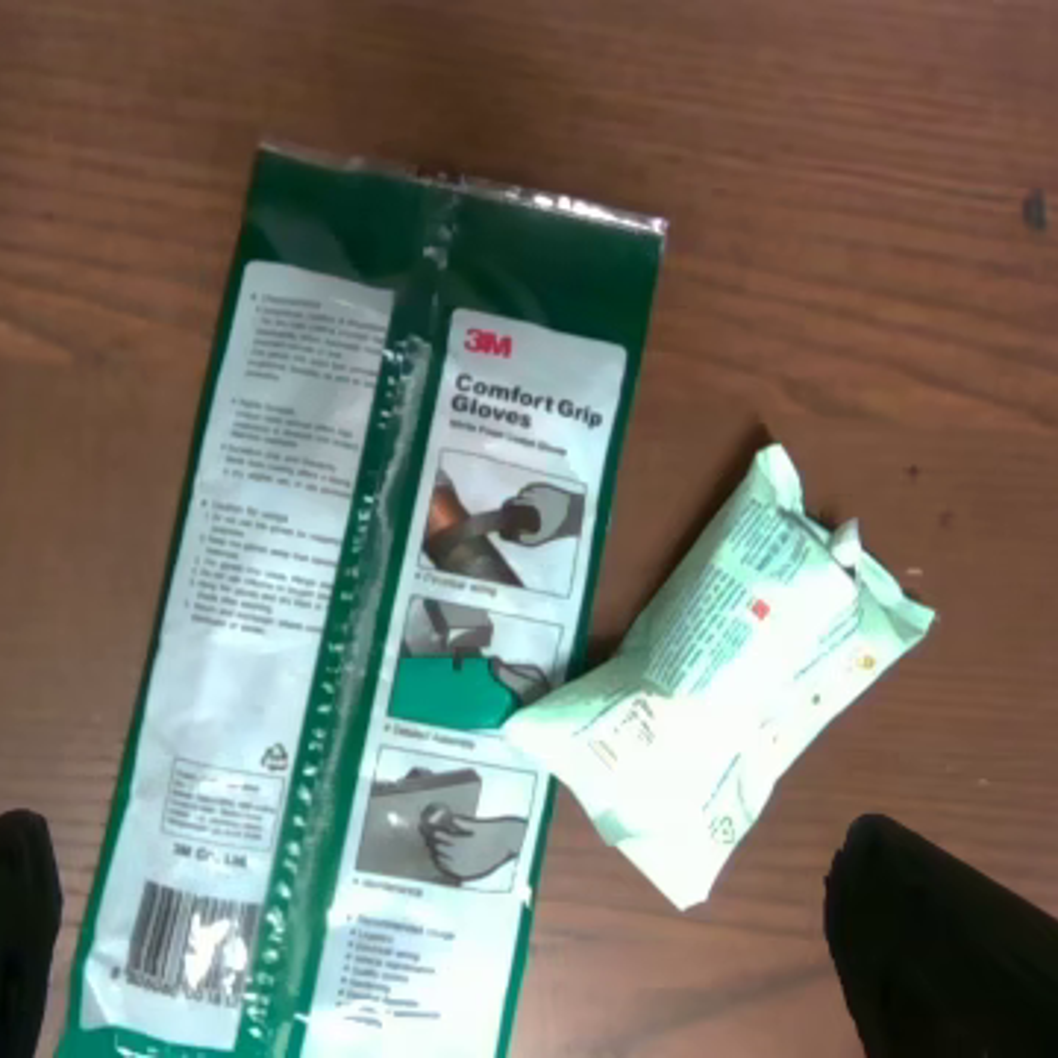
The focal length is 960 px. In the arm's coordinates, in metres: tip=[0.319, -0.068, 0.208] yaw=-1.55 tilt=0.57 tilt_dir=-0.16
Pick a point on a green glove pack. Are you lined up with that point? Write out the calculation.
Green glove pack: pixel (307, 921)
Spot straight below the gripper: (358, 707)
Error right in the picture ≈ -0.013 m
Error up in the picture ≈ -0.063 m
Picture right, in the arm's axes = (cos(yaw), sin(yaw)) = (cos(-1.55), sin(-1.55)) = (0.021, -1.000)
Picture up, in the arm's axes = (-sin(yaw), cos(yaw)) = (1.000, 0.021)
Move = error right × picture right + error up × picture up = -0.013 × (0.021, -1.000) + (-0.063) × (1.000, 0.021) = (-0.063, 0.012) m
New position = tip + move = (0.319, -0.068) + (-0.063, 0.012) = (0.256, -0.056) m
Length of the move = √((-0.063)² + 0.012²) = 0.064 m
Lined up (within 0.02 m)? 0.064 ≥ 0.02, so no
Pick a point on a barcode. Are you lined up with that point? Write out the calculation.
Barcode: pixel (189, 941)
Spot straight below the gripper: (358, 707)
Error right in the picture ≈ -0.047 m
Error up in the picture ≈ -0.068 m
Picture right, in the arm's axes = (cos(yaw), sin(yaw)) = (cos(-1.55), sin(-1.55)) = (0.021, -1.000)
Picture up, in the arm's axes = (-sin(yaw), cos(yaw)) = (1.000, 0.021)
Move = error right × picture right + error up × picture up = -0.047 × (0.021, -1.000) + (-0.068) × (1.000, 0.021) = (-0.069, 0.046) m
New position = tip + move = (0.319, -0.068) + (-0.069, 0.046) = (0.250, -0.022) m
Length of the move = √((-0.069)² + 0.046²) = 0.083 m
Lined up (within 0.02 m)? 0.083 ≥ 0.02, so no
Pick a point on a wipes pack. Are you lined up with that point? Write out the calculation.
Wipes pack: pixel (777, 621)
Spot straight below the gripper: (358, 707)
Error right in the picture ≈ 0.125 m
Error up in the picture ≈ 0.027 m
Picture right, in the arm's axes = (cos(yaw), sin(yaw)) = (cos(-1.55), sin(-1.55)) = (0.021, -1.000)
Picture up, in the arm's axes = (-sin(yaw), cos(yaw)) = (1.000, 0.021)
Move = error right × picture right + error up × picture up = 0.125 × (0.021, -1.000) + 0.027 × (1.000, 0.021) = (0.030, -0.124) m
New position = tip + move = (0.319, -0.068) + (0.030, -0.124) = (0.349, -0.192) m
Length of the move = √(0.030² + (-0.124)²) = 0.128 m
Lined up (within 0.02 m)? 0.128 ≥ 0.02, so no
